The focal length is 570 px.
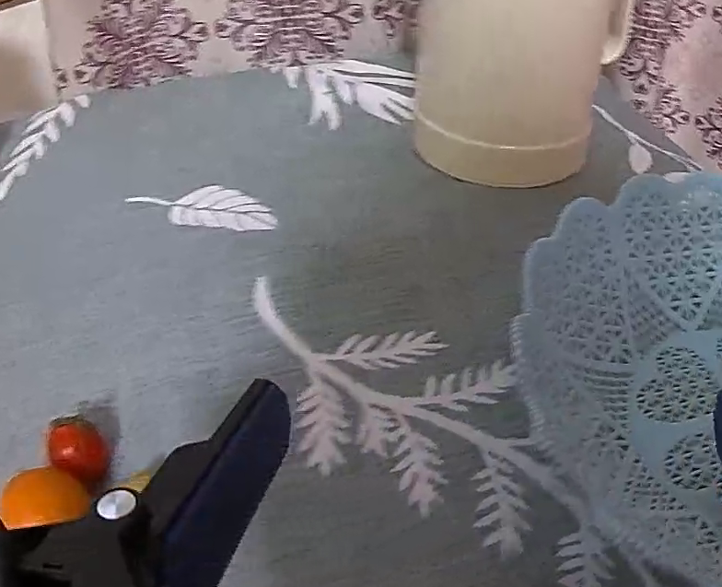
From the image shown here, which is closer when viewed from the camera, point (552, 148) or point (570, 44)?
point (570, 44)

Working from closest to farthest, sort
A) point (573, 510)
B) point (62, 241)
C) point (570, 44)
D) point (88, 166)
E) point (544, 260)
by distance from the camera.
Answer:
point (573, 510) → point (544, 260) → point (570, 44) → point (62, 241) → point (88, 166)

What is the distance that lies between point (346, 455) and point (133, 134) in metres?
0.319

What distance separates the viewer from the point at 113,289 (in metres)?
0.288

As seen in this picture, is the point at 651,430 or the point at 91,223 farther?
the point at 91,223

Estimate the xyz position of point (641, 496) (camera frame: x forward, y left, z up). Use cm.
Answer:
(17.9, -9.7, -7.7)

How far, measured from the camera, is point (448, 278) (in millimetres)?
282

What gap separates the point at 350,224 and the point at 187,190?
0.116 metres

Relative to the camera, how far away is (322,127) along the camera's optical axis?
406 mm

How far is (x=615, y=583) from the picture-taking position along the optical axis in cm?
16.4

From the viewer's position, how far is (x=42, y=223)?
0.337 m

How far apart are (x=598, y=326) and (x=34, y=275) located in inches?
12.18

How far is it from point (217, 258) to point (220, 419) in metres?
0.100

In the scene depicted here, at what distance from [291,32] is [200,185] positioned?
0.245 metres

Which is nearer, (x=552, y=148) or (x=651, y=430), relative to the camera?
(x=651, y=430)

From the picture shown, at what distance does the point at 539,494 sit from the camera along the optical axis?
7.69 inches

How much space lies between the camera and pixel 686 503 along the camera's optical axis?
0.180 m

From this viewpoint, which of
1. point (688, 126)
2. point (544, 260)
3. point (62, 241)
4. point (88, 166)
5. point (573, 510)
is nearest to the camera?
point (573, 510)

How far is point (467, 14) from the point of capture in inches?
11.32

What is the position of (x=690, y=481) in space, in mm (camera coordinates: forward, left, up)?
(186, -123, -78)

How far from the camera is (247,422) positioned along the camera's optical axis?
4.02 inches

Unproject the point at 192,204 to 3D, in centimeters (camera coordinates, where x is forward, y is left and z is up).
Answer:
(33.8, 10.6, 5.2)

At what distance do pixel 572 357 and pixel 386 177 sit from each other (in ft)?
0.603
